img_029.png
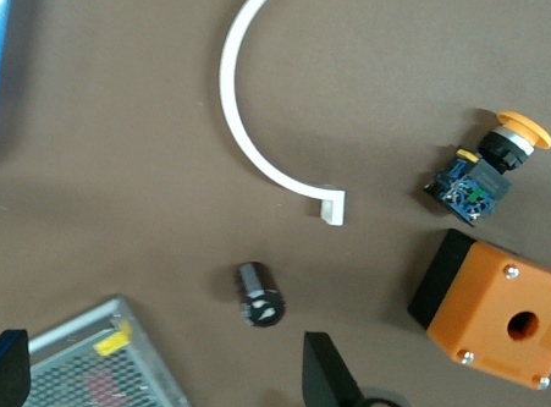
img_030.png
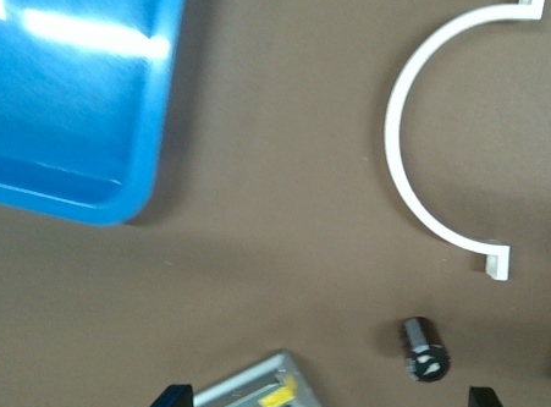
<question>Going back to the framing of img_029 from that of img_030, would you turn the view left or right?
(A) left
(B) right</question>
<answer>(B) right</answer>
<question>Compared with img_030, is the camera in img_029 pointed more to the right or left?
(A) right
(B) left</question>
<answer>(A) right</answer>
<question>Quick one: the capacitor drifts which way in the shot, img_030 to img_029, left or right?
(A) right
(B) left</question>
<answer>(B) left</answer>
